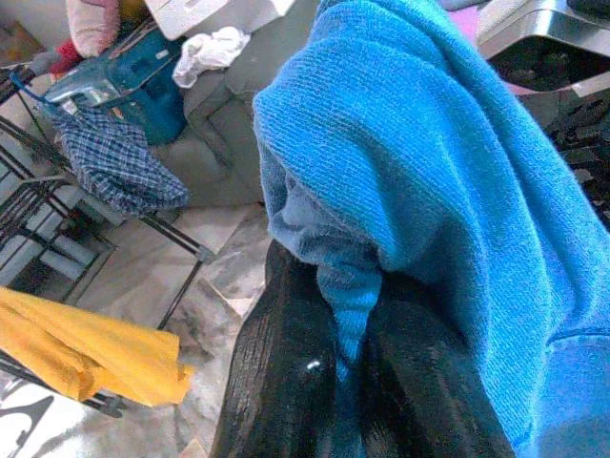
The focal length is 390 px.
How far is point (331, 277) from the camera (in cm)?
6.8
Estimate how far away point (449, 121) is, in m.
0.07
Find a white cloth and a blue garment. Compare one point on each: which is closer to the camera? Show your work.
White cloth: at (214, 52), depth ~ 100.9 cm
Blue garment: at (405, 164), depth ~ 6.2 cm
Depths: 6.2 < 100.9
Closer: blue garment
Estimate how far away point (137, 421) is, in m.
1.08
